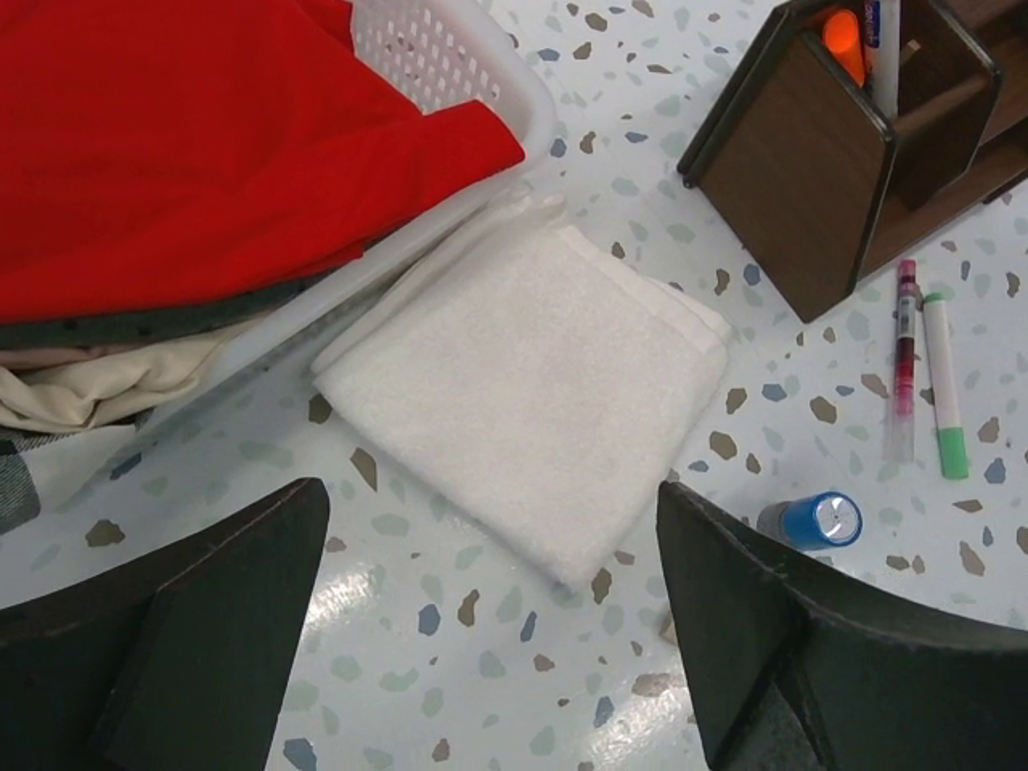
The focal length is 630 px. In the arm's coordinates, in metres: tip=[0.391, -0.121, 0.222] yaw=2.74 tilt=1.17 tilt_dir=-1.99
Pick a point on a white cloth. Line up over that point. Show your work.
White cloth: at (534, 376)
Going straight down, the gripper lands at: (488, 555)
Error right in the picture ≈ 0.024 m
Error up in the picture ≈ 0.094 m
Picture right, in the arm's axes = (cos(yaw), sin(yaw)) = (cos(2.74), sin(2.74)) = (-0.920, 0.391)
Picture up, in the arm's axes = (-sin(yaw), cos(yaw)) = (-0.391, -0.920)
Move = error right * picture right + error up * picture up = 0.024 * (-0.920, 0.391) + 0.094 * (-0.391, -0.920) = (-0.059, -0.077) m
New position = tip + move = (0.391, -0.121) + (-0.059, -0.077) = (0.332, -0.198) m
Length of the move = sqrt((-0.059)^2 + (-0.077)^2) = 0.097 m
Lined up before the move (within 0.02 m)? 0.097 >= 0.02, so no
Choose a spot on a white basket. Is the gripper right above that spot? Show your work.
White basket: at (440, 52)
Going straight down, the gripper lands at: (488, 555)
Error right in the picture ≈ -0.030 m
Error up in the picture ≈ 0.268 m
Picture right, in the arm's axes = (cos(yaw), sin(yaw)) = (cos(2.74), sin(2.74)) = (-0.920, 0.391)
Picture up, in the arm's axes = (-sin(yaw), cos(yaw)) = (-0.391, -0.920)
Move = error right * picture right + error up * picture up = -0.030 * (-0.920, 0.391) + 0.268 * (-0.391, -0.920) = (-0.077, -0.258) m
New position = tip + move = (0.391, -0.121) + (-0.077, -0.258) = (0.314, -0.379) m
Length of the move = sqrt((-0.077)^2 + (-0.258)^2) = 0.269 m
Lined up (within 0.02 m)? 0.269 >= 0.02, so no
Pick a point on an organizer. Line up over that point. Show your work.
Organizer: at (829, 188)
Going straight down, the gripper lands at: (488, 555)
Error right in the picture ≈ 0.179 m
Error up in the picture ≈ 0.182 m
Picture right, in the arm's axes = (cos(yaw), sin(yaw)) = (cos(2.74), sin(2.74)) = (-0.920, 0.391)
Picture up, in the arm's axes = (-sin(yaw), cos(yaw)) = (-0.391, -0.920)
Move = error right * picture right + error up * picture up = 0.179 * (-0.920, 0.391) + 0.182 * (-0.391, -0.920) = (-0.236, -0.097) m
New position = tip + move = (0.391, -0.121) + (-0.236, -0.097) = (0.155, -0.218) m
Length of the move = sqrt((-0.236)^2 + (-0.097)^2) = 0.255 m
Lined up before the move (within 0.02 m)? 0.255 >= 0.02, so no
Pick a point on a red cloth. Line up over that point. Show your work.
Red cloth: at (201, 151)
Going straight down, the gripper lands at: (488, 555)
Error right in the picture ≈ -0.133 m
Error up in the picture ≈ 0.170 m
Picture right, in the arm's axes = (cos(yaw), sin(yaw)) = (cos(2.74), sin(2.74)) = (-0.920, 0.391)
Picture up, in the arm's axes = (-sin(yaw), cos(yaw)) = (-0.391, -0.920)
Move = error right * picture right + error up * picture up = -0.133 * (-0.920, 0.391) + 0.170 * (-0.391, -0.920) = (0.056, -0.208) m
New position = tip + move = (0.391, -0.121) + (0.056, -0.208) = (0.447, -0.329) m
Length of the move = sqrt(0.056^2 + (-0.208)^2) = 0.215 m
Lined up before the move (within 0.02 m)? 0.215 >= 0.02, so no
